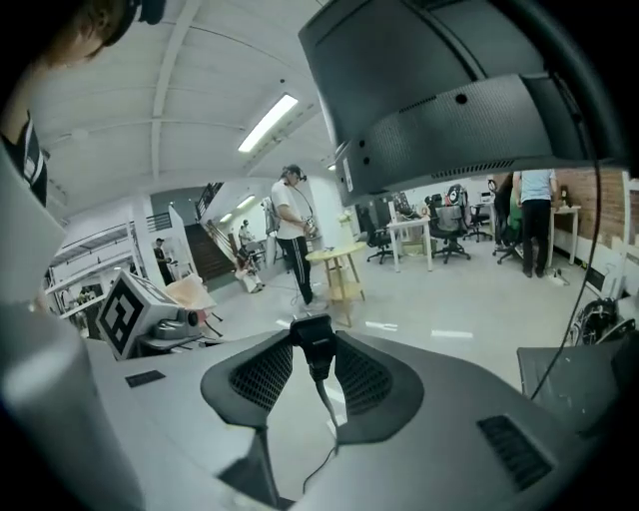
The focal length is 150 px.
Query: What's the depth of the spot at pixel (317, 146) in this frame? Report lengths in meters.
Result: 3.083 meters.
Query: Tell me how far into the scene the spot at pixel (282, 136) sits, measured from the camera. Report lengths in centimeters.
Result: 211.0 centimeters.
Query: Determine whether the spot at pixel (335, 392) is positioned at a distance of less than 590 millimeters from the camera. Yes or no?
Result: No.
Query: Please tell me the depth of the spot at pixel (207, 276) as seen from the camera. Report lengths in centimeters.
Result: 389.5 centimeters.
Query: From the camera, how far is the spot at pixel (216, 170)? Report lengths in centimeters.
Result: 264.8 centimeters.
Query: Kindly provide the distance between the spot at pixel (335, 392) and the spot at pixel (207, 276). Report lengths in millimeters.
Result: 4638 millimeters.
